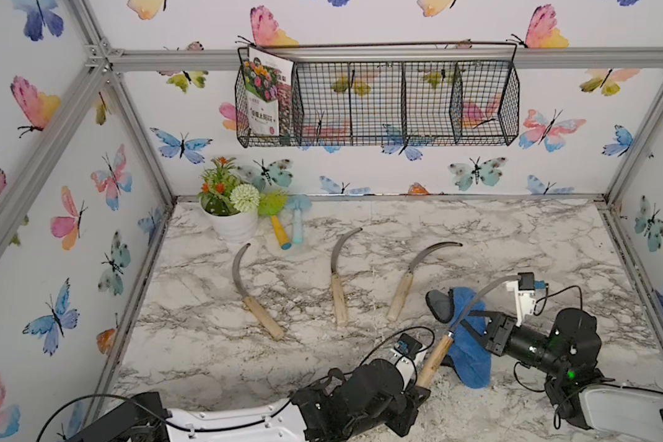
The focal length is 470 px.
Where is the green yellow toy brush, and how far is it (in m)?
(272, 205), 1.201 m
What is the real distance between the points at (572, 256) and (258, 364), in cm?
76.2
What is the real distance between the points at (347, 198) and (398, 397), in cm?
73.1
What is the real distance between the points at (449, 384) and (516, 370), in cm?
17.0
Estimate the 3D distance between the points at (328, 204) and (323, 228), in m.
0.093
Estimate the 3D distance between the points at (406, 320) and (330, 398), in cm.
38.8
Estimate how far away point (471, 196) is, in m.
1.262
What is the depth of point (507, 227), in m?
1.171
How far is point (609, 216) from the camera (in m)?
1.241
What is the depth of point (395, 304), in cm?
101.3
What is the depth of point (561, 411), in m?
0.688
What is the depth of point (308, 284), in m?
1.067
